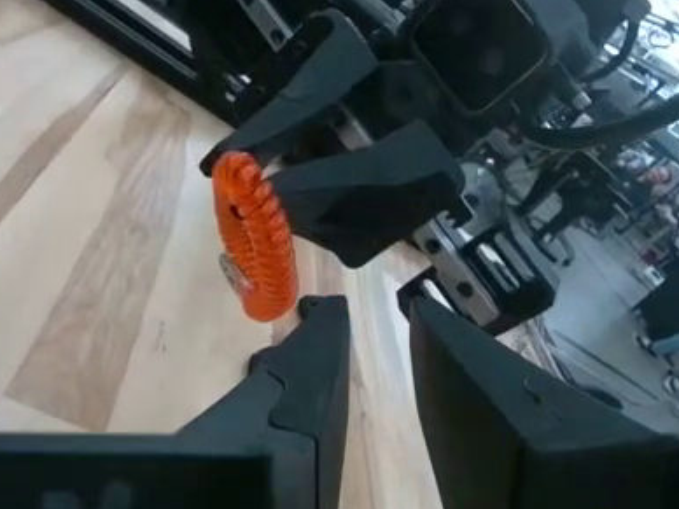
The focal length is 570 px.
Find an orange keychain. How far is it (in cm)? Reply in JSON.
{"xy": [259, 259], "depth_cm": 15.0}
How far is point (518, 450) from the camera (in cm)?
6.1
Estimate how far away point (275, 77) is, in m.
0.208
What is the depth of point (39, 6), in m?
0.516
